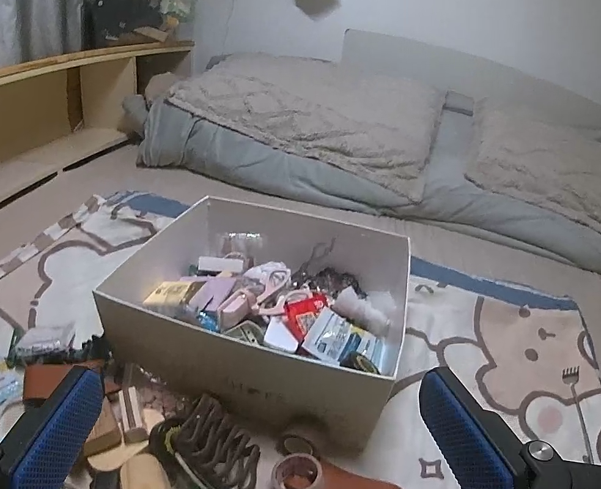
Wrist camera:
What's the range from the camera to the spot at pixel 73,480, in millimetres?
252 millimetres.

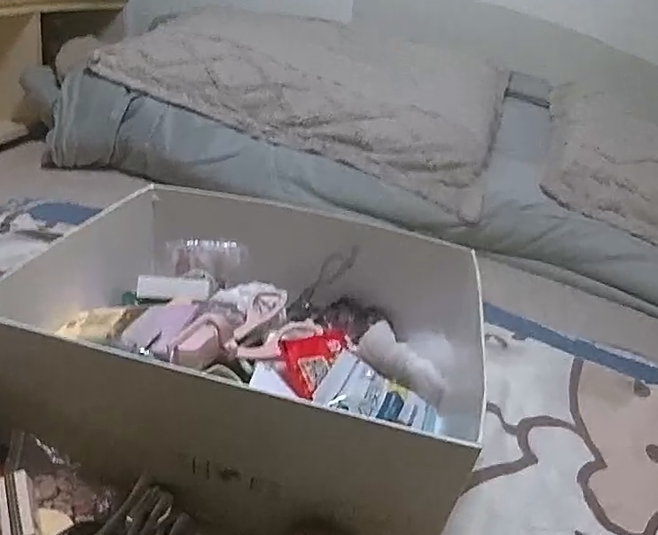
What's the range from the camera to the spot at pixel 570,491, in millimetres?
379 millimetres.

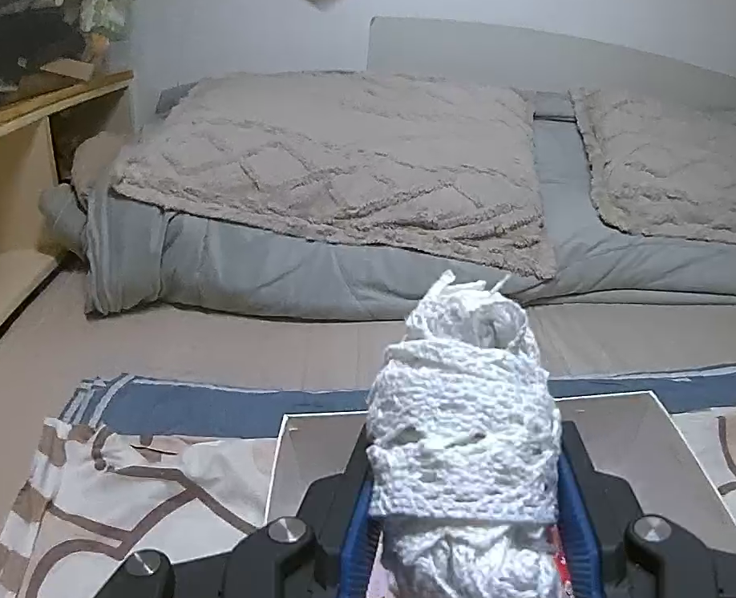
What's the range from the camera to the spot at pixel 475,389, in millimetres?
91 millimetres.

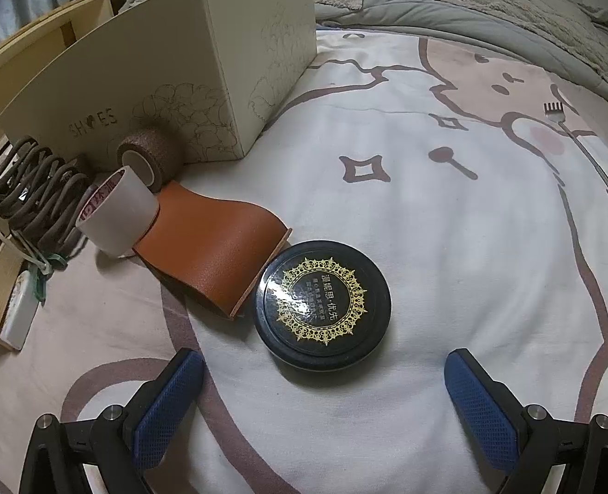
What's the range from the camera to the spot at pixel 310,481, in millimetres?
68 millimetres.

